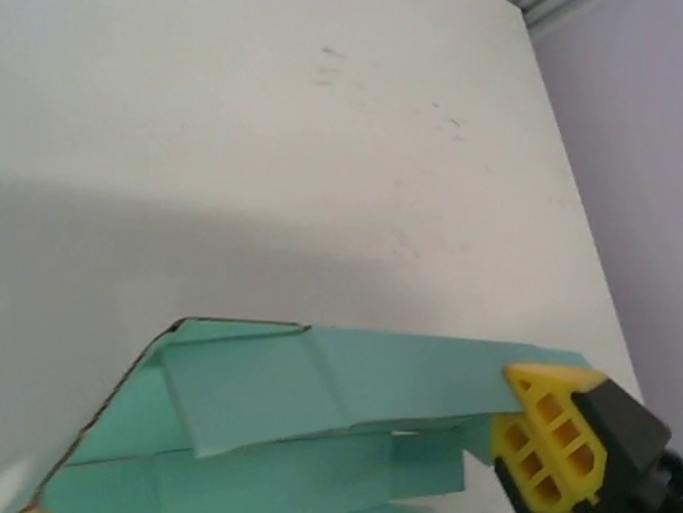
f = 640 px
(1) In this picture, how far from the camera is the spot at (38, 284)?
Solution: Around 25 centimetres.
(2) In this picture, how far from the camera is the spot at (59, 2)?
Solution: Around 30 centimetres.
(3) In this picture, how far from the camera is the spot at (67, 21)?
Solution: Around 30 centimetres.
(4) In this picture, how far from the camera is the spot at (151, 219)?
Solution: Around 30 centimetres.
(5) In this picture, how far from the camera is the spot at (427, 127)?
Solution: Around 50 centimetres.
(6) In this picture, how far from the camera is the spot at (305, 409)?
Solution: Around 18 centimetres.
